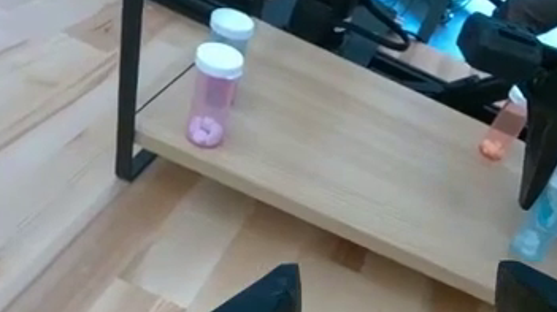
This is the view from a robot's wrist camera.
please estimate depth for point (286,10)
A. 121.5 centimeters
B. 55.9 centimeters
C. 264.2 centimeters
B.
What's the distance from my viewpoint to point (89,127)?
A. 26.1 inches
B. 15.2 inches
B.
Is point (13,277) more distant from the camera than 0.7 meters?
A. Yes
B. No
B.
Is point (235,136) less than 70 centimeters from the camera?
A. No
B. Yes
B.
